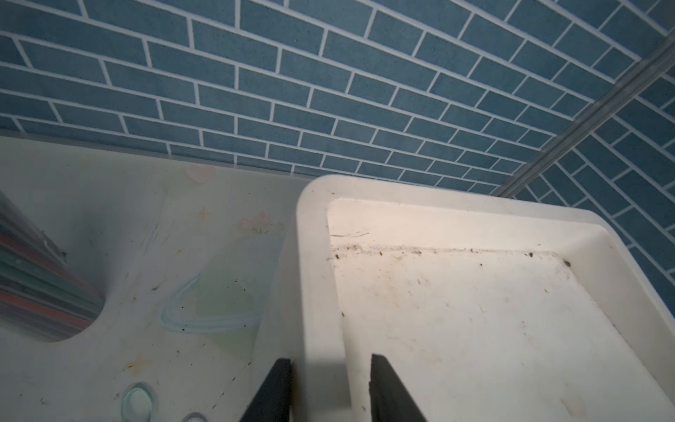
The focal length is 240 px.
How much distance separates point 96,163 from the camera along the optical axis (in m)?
0.389

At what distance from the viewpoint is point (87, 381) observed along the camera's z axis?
0.250 m

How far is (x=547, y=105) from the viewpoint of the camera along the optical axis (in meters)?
0.507

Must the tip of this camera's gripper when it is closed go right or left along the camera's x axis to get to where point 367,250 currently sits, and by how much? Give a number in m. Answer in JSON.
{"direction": "right", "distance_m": 0.024}

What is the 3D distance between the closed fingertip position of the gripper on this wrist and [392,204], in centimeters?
7.9

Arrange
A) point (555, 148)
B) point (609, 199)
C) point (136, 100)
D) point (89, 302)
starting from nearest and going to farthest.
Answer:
point (89, 302) < point (136, 100) < point (609, 199) < point (555, 148)

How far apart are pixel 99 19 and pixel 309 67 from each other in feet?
0.904

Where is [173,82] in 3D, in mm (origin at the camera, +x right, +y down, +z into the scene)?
(-247, -212, 374)

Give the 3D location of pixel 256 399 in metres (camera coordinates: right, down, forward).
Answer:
(-0.022, 0.049, 0.072)

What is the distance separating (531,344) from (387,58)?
0.408 m

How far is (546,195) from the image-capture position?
61.1 centimetres

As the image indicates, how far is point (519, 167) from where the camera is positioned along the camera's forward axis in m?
0.650

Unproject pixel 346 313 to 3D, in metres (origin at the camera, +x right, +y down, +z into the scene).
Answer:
(0.009, 0.043, 0.124)

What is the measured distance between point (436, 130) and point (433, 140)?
0.081 feet

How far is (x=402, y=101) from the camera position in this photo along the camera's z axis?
17.66 inches

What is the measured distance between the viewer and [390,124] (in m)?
0.485

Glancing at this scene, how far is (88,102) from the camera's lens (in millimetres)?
378

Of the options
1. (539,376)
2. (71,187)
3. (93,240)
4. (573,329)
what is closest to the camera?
(539,376)

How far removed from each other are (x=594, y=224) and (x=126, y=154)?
2.022 feet

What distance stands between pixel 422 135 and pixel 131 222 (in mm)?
555

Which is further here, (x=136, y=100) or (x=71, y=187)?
(x=136, y=100)

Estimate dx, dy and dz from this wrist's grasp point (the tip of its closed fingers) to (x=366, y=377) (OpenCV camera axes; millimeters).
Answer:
(17, 15, 14)

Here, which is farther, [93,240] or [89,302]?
[93,240]

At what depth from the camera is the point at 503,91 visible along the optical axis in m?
0.465

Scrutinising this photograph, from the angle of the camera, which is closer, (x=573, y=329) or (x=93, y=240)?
(x=573, y=329)

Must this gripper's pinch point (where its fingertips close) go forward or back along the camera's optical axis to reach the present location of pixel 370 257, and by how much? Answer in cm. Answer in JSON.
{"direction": "forward", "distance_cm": 5.5}

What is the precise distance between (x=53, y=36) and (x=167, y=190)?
219 mm
